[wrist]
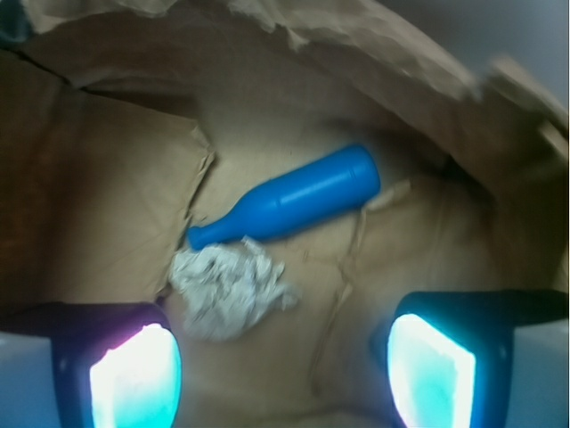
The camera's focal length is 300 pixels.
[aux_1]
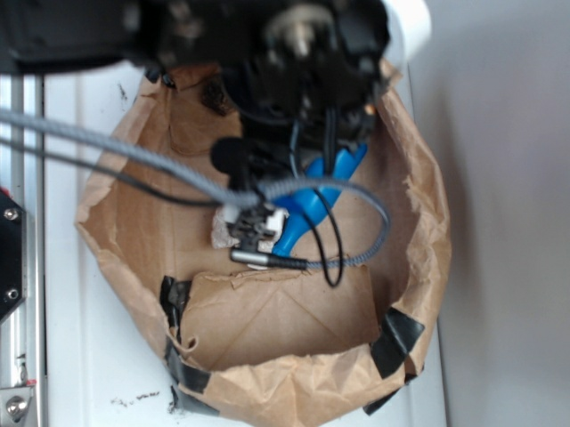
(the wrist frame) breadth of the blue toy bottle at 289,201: 1.3 inches.
